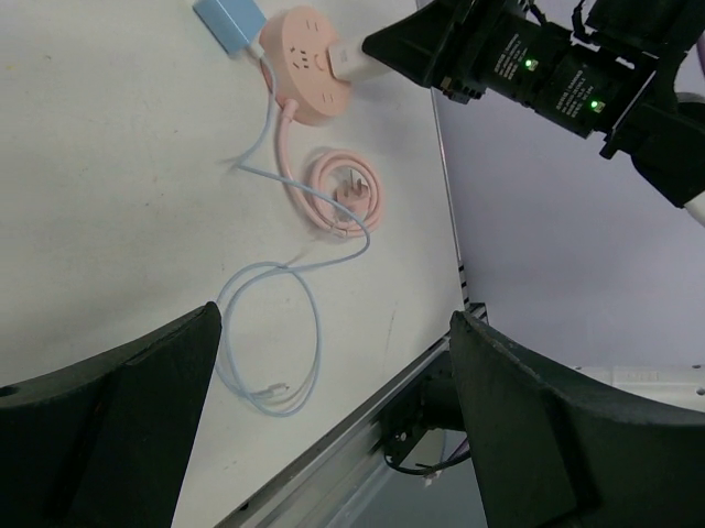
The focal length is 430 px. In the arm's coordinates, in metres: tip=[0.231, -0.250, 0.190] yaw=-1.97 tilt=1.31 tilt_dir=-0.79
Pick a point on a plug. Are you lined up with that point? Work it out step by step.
Plug: pixel (350, 195)
Where the gripper would land, going straight down: (91, 331)
Gap right in the image: about 0.243 m
Gap up in the image: about 0.164 m
Image right, in the arm's axes = (cos(yaw), sin(yaw)) = (cos(-1.97), sin(-1.97)) = (-0.389, -0.921)
Image up, in the arm's axes = (-sin(yaw), cos(yaw)) = (0.921, -0.389)
Move = gap right * image right + gap up * image up = 0.243 * (-0.389, -0.921) + 0.164 * (0.921, -0.389) = (0.057, -0.288) m
New position = tip + move = (0.231, -0.250) + (0.057, -0.288) = (0.288, -0.538) m
Length of the move = sqrt(0.057^2 + (-0.288)^2) = 0.294 m
Lined up (within 0.02 m)? 0.294 >= 0.02, so no
